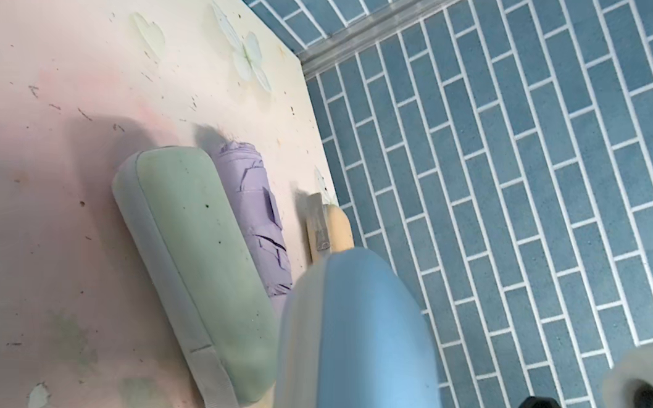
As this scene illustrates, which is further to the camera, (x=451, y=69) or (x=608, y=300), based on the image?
(x=451, y=69)

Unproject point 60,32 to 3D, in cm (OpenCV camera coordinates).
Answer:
(-16.5, -9.7, 28.1)

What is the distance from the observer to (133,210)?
0.832 feet

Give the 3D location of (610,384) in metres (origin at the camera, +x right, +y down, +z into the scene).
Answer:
(0.095, 0.056, 0.128)

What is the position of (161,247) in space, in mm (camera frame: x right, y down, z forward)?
(-99, 26, 251)

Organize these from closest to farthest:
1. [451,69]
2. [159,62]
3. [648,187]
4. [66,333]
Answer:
[66,333] < [159,62] < [648,187] < [451,69]

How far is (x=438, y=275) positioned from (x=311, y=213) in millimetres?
292

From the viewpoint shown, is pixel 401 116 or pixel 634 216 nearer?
pixel 634 216

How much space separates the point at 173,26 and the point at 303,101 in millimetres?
304

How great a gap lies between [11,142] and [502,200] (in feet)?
2.075

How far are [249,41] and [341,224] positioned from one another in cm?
24.9

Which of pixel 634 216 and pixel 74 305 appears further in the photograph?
pixel 634 216

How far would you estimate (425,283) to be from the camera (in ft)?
2.314

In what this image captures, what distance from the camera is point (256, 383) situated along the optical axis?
266mm

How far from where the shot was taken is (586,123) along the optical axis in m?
0.637

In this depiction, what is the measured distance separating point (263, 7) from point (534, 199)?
501 millimetres

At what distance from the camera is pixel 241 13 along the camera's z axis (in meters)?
0.572

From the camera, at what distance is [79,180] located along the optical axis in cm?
25.2

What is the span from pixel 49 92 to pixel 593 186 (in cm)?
67.6

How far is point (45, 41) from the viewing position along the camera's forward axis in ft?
0.877

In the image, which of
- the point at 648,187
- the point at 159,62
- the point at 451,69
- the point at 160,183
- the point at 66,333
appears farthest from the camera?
the point at 451,69

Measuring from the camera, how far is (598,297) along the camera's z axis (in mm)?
607

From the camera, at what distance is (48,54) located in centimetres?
26.6
